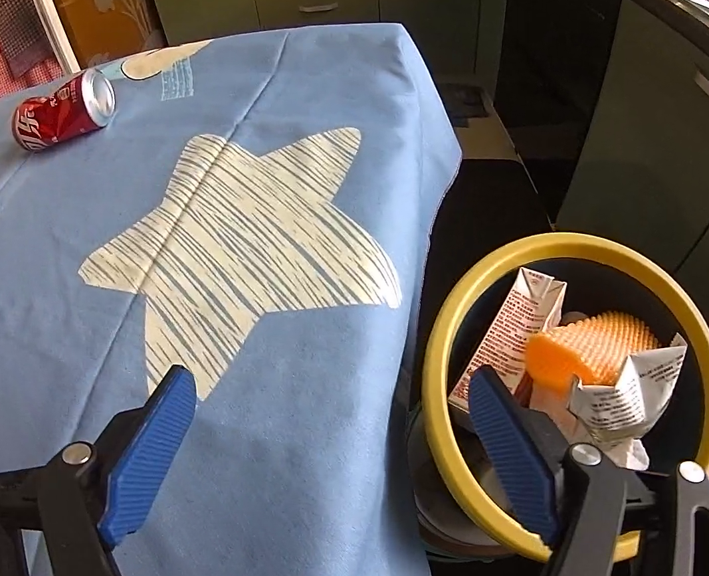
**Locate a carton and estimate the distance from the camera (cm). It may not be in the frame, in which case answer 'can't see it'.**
(x=515, y=335), 26 cm

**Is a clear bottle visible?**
No

